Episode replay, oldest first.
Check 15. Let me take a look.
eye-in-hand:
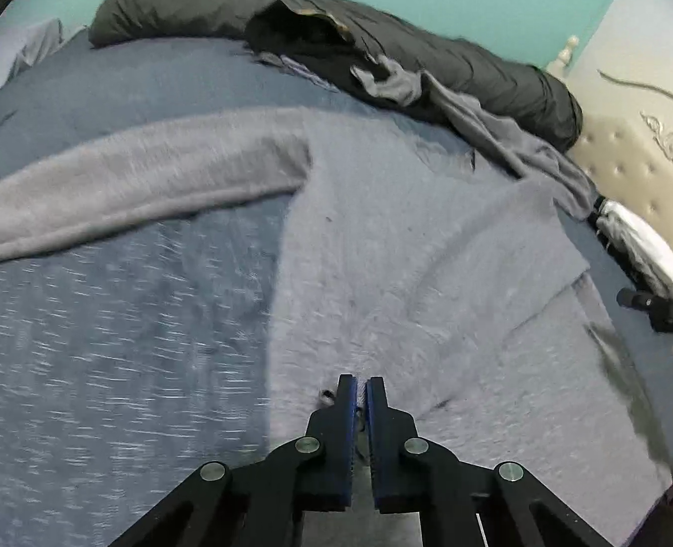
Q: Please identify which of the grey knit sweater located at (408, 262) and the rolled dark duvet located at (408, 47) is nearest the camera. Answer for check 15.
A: grey knit sweater
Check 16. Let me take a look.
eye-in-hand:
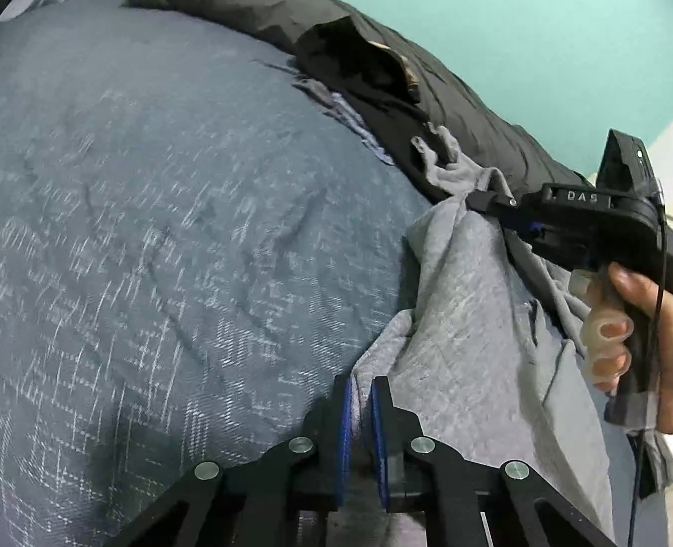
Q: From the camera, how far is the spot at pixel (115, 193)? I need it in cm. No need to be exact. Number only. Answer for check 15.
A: 19
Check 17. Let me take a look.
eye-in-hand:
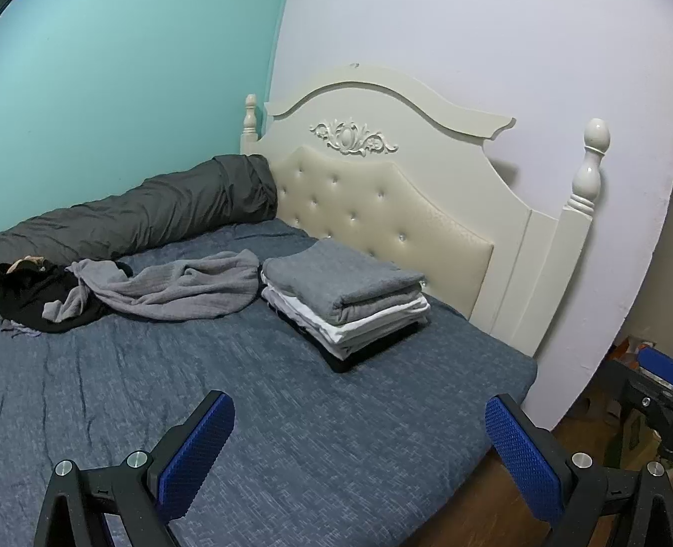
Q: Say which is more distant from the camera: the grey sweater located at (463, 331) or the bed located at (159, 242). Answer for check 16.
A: grey sweater
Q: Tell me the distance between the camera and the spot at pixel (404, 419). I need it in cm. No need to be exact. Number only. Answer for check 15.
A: 10
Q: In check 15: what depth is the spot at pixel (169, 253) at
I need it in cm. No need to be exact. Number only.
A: 20
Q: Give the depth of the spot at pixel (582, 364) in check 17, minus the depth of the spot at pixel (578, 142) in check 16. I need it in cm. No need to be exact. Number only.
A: -29
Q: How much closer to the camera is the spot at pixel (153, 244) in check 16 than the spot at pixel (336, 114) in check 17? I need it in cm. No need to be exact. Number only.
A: 77
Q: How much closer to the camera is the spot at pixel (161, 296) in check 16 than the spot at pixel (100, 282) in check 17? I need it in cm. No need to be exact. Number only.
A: 53
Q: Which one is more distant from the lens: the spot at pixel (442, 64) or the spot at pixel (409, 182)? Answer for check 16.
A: spot at pixel (442, 64)
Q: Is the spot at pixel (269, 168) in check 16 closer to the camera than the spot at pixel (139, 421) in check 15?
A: no
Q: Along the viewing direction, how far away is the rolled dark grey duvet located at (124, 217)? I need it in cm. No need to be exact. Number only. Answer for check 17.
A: 93
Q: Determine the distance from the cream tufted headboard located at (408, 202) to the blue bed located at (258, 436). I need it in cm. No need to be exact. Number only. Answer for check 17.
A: 66
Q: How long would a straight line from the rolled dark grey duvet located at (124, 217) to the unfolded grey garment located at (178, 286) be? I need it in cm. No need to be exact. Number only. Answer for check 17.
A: 52
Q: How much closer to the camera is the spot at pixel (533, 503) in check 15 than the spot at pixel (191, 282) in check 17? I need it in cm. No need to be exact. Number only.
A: 68
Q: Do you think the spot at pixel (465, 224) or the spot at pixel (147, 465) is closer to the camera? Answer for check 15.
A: spot at pixel (147, 465)
